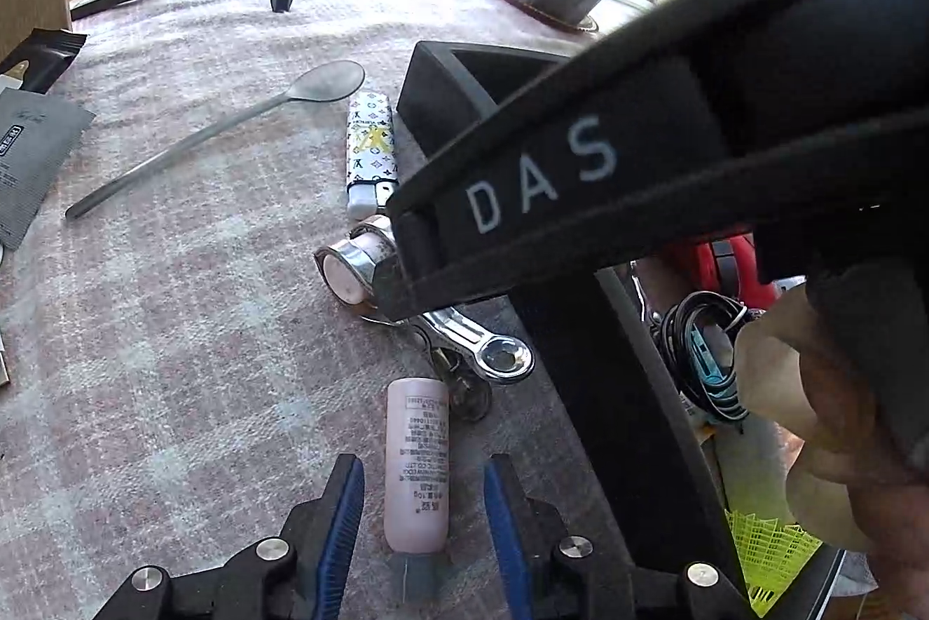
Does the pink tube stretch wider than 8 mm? yep
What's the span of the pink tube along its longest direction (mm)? 54
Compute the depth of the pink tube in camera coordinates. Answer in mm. 125
